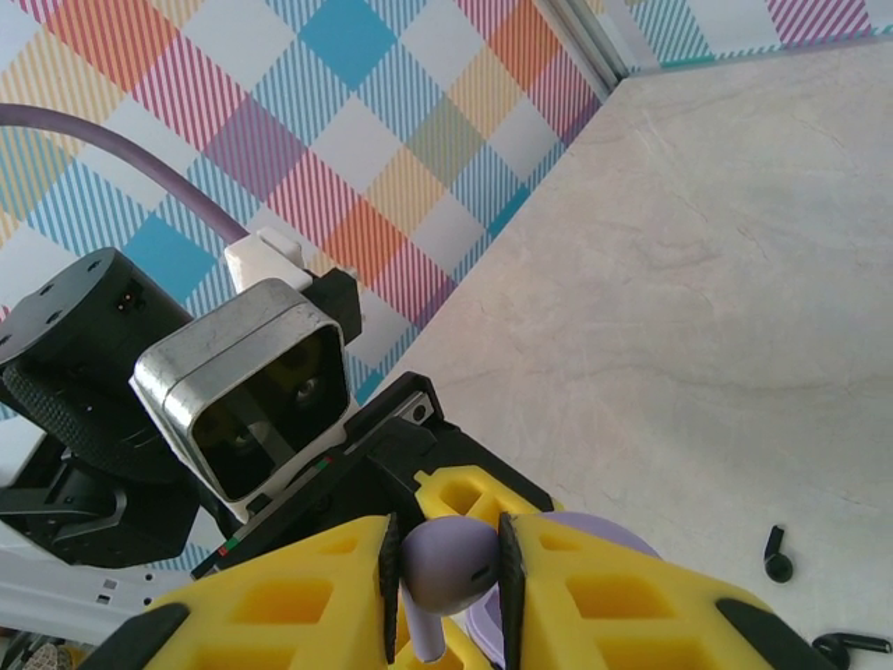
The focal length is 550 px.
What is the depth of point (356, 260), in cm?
73.6
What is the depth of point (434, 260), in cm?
78.5
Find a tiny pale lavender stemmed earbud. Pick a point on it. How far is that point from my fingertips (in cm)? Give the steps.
Where the fingertips would meet: at (448, 543), depth ≈ 9.3 cm
Tiny pale lavender stemmed earbud: at (451, 552), depth ≈ 8.4 cm
Ahead = object depth - fingertip depth = 8.4 - 9.3 = -0.9 cm
Right of the fingertips ≈ 0.0 cm
Down from the fingertips ≈ -0.2 cm
Straight-line distance = √(ahead² + right² + down²) = √((-0.9)² + 0.0² + (-0.2)²) = 0.9 cm
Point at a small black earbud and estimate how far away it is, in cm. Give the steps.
Location: (776, 564)
Edge pixels: (779, 526), (779, 582)
Size in the image = 582 - 526 = 56 px
Actual size ≈ 3.1 cm
Distance = focal length × actual size / size in the image = 550 × 3.1 / 56 = 30.4 cm
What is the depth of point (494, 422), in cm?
54.1
